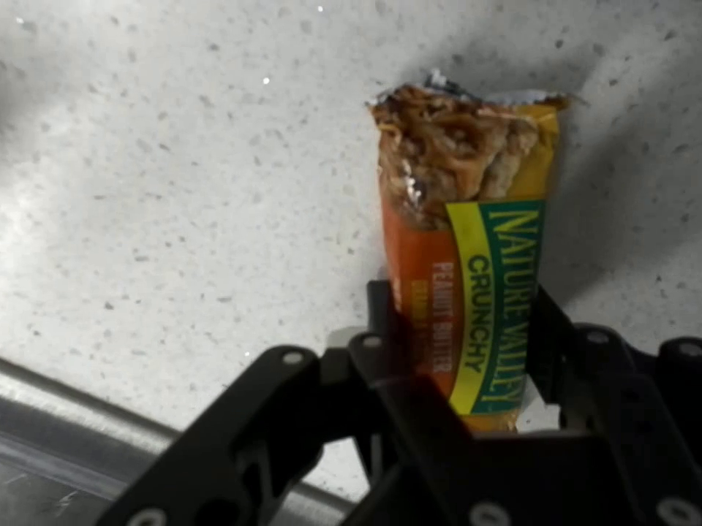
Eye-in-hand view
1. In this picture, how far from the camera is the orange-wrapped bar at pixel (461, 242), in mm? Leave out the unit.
136
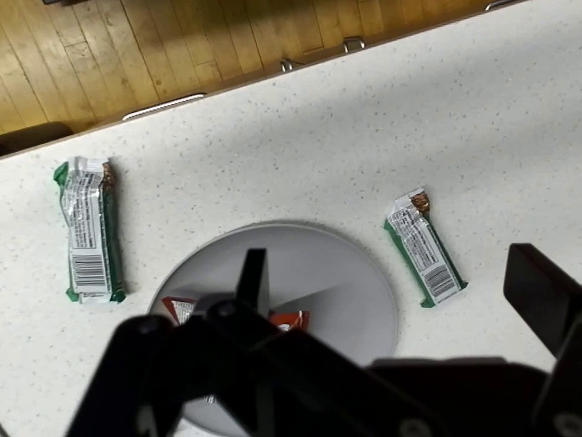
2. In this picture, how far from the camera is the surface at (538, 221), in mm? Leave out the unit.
473
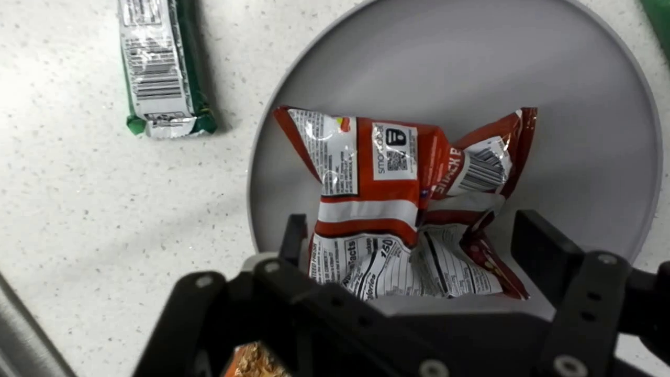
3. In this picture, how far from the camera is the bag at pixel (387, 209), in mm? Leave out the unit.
195
